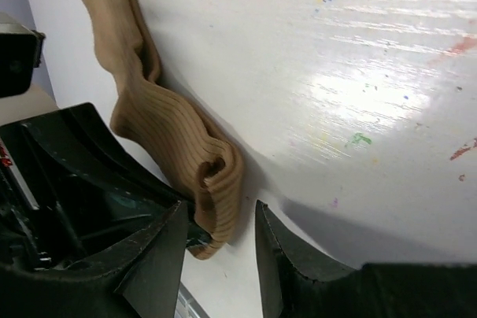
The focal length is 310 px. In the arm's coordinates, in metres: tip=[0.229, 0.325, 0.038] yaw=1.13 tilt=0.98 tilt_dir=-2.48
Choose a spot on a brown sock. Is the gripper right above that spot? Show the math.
Brown sock: pixel (196, 157)
Where the gripper would land: (260, 192)
Error right in the picture ~ -0.041 m
Error up in the picture ~ 0.009 m
Picture right, in the arm's axes = (cos(yaw), sin(yaw)) = (cos(1.13), sin(1.13)) = (0.427, 0.904)
Picture up, in the arm's axes = (-sin(yaw), cos(yaw)) = (-0.904, 0.427)
Move = error right * picture right + error up * picture up = -0.041 * (0.427, 0.904) + 0.009 * (-0.904, 0.427) = (-0.026, -0.033) m
Target = tip + move = (0.229, 0.325) + (-0.026, -0.033) = (0.203, 0.292) m
Length of the move = sqrt((-0.026)**2 + (-0.033)**2) = 0.042 m
Lined up (within 0.02 m)? 0.042 >= 0.02, so no
